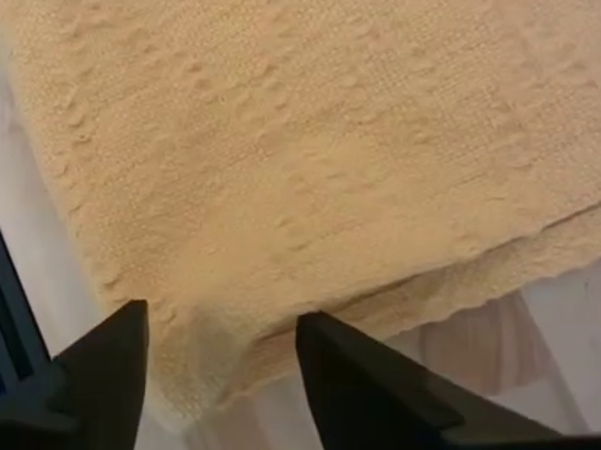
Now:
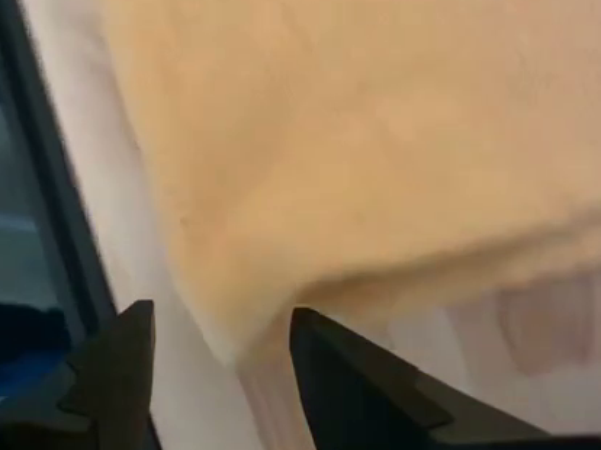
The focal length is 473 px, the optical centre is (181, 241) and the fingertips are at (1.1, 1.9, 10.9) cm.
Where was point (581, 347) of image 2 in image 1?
[493, 376]
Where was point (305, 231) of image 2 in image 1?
[234, 287]
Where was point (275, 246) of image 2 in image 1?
[205, 305]
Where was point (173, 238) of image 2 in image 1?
[99, 302]
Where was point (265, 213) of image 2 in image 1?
[191, 273]
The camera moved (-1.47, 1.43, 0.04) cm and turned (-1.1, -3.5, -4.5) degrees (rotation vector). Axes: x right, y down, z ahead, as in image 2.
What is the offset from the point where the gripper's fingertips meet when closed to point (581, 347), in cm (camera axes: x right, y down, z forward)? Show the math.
Match in image 1: (493, 376)
Lens distortion: small
Without the rotation = (493, 376) rotated by (1.1, 3.5, 4.5) degrees = (522, 398)
Parallax in x = 522 − 581 = -59 px
Pixels from centre = 522 − 181 = 341 px
Depth = (focal length × move right − pixels from centre × move ahead) ÷ parallax = (473 × (-1.47) − 341 × 0.04) ÷ (-59) = (-695.31 − 13.64) ÷ (-59) = -708.95 ÷ (-59) = 12.0 cm
Right of the camera ≈ 10.3 cm
Down from the camera ≈ 2.7 cm
From the fingertips = (right, down, depth) − fingertips = (10.3, 2.7, 12.0) − (1.1, 1.9, 10.9) = (9.2, 0.8, 1.1) cm
Between the fingers? no
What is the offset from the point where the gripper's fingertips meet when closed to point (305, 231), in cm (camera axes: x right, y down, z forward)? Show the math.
Match in image 1: (234, 287)
Lens distortion: small
Without the rotation = (234, 287) rotated by (1.1, 3.5, 4.5) degrees = (260, 283)
Parallax in y = 283 − 231 = 52 px
Pixels from centre = 283 − 241 = 42 px
Depth = (focal length × move down − pixels from centre × move ahead) ÷ parallax = (473 × 1.43 − 42 × 0.04) ÷ 52 = (676.39 − 1.68) ÷ 52 = 674.71 ÷ 52 = 13.0 cm
Right of the camera = (x − centre x) × depth ÷ focal length = (305 − 181) × 13.0 ÷ 473 = 3.4 cm
Down from the camera = (y − centre y) × depth ÷ focal length = (231 − 241) × 13.0 ÷ 473 = -0.3 cm
From the fingertips = (right, down, depth) − fingertips = (3.4, -0.3, 13.0) − (1.1, 1.9, 10.9) = (2.3, -2.2, 2.1) cm
Between the fingers? no
